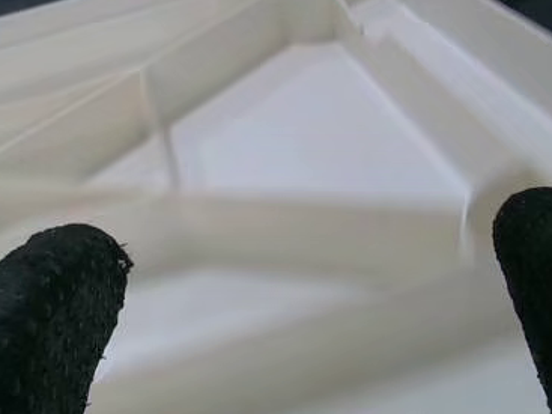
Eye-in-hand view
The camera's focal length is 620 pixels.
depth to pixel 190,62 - 27.5cm
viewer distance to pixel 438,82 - 23.2cm
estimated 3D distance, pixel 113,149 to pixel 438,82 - 13.4cm
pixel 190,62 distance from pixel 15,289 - 21.5cm
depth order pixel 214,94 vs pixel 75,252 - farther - pixel 214,94
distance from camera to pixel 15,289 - 7.3cm
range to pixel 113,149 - 25.5cm
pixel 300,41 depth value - 30.9cm
